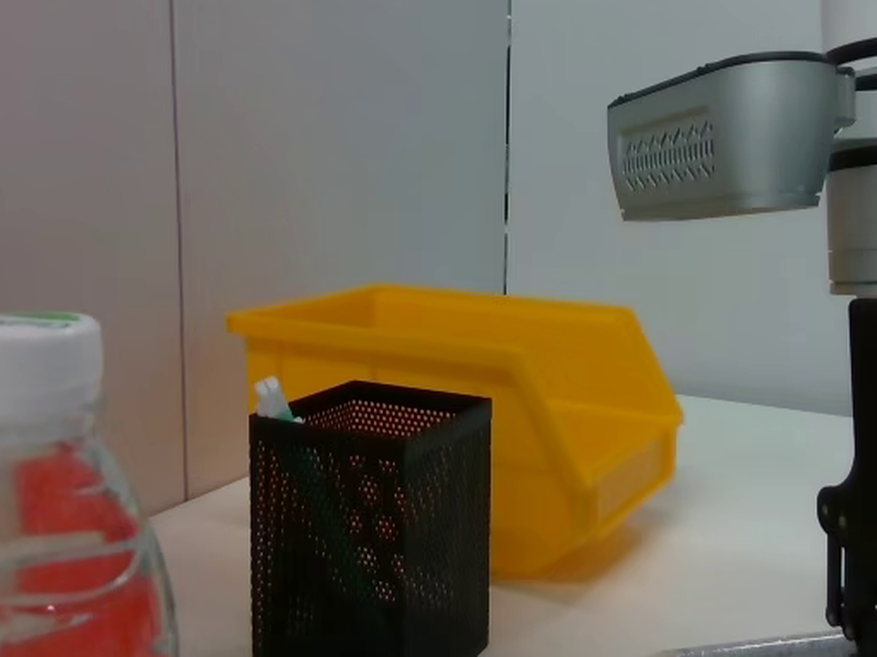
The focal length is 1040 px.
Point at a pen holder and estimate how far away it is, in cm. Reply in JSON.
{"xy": [369, 493], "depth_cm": 38.4}
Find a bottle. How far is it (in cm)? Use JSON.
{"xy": [76, 585], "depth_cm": 22.1}
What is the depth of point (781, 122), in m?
0.292
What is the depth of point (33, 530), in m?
0.218
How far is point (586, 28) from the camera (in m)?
0.892
